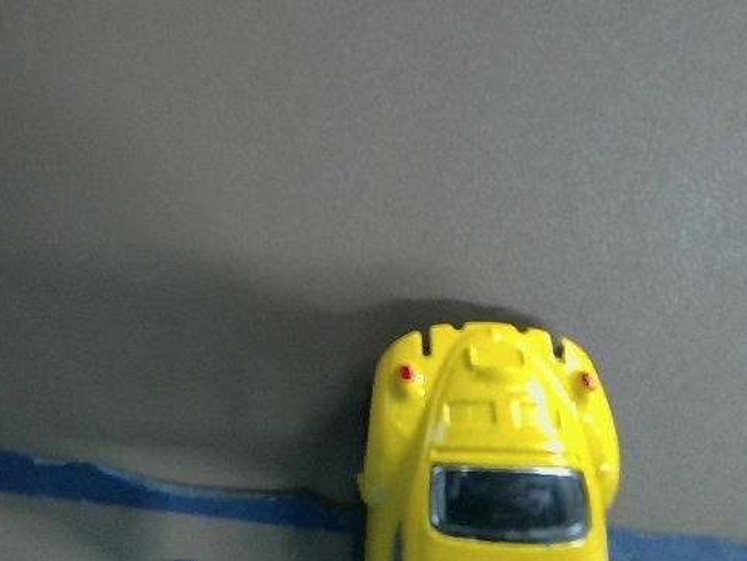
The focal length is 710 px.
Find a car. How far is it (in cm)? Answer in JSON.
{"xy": [492, 460], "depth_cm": 11.9}
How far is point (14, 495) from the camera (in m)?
0.157
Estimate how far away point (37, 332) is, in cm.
14.8
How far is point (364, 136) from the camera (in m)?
0.138
